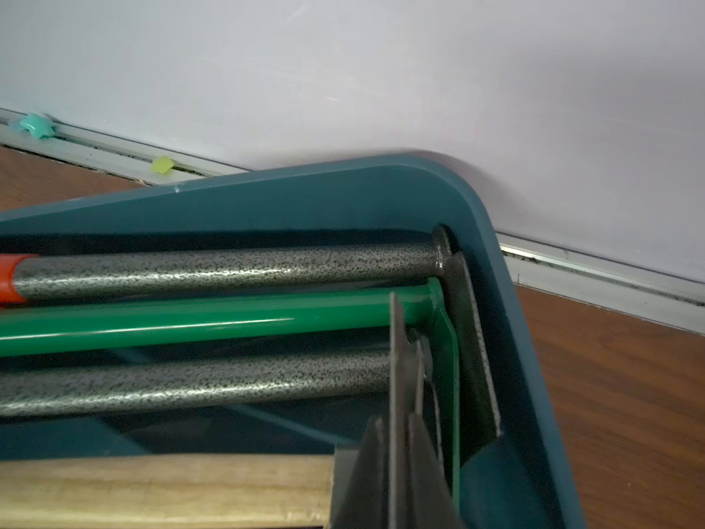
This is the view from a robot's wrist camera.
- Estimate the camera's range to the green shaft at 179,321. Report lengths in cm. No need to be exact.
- Approx. 17 cm
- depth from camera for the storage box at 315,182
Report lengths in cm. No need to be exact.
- Approx. 17 cm
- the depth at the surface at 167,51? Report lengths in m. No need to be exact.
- Approx. 0.19 m
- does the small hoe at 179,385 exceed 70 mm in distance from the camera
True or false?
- True
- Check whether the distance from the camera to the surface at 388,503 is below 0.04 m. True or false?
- False
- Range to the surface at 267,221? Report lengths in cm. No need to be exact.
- Approx. 20 cm
